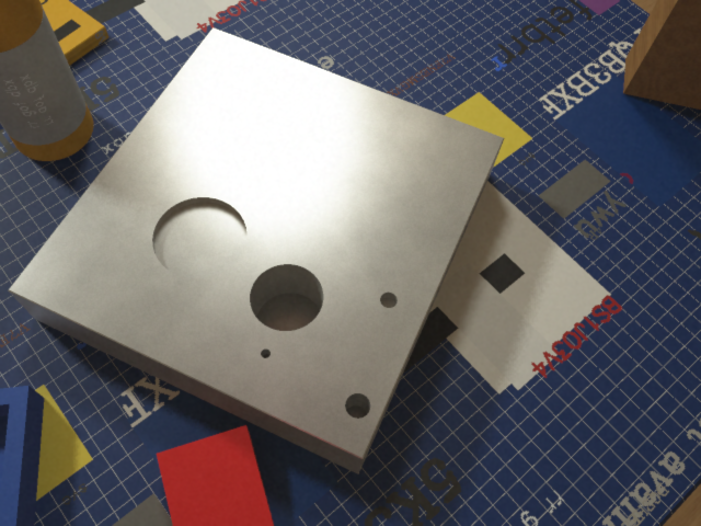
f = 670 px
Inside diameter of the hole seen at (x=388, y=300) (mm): 8
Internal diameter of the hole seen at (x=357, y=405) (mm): 11
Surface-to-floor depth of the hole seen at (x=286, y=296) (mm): 33
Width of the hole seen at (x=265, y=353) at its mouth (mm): 4
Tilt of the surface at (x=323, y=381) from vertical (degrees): 90
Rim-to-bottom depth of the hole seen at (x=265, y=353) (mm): 7
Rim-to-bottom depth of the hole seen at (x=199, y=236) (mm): 5
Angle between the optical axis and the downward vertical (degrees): 28
